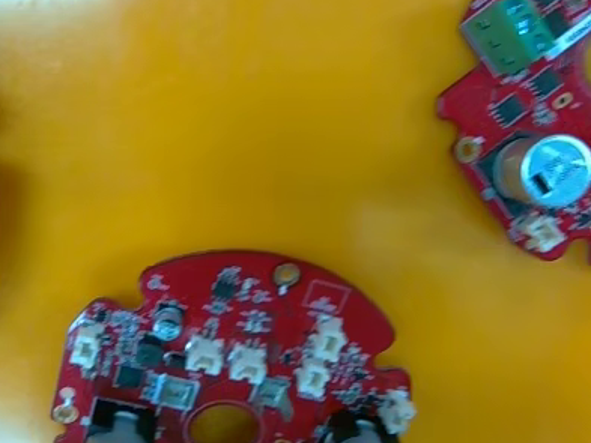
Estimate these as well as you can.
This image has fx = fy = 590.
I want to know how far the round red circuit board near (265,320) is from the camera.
About 14.5 centimeters
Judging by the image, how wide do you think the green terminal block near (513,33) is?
About 1.6 centimeters
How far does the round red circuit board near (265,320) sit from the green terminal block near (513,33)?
About 8.6 centimeters
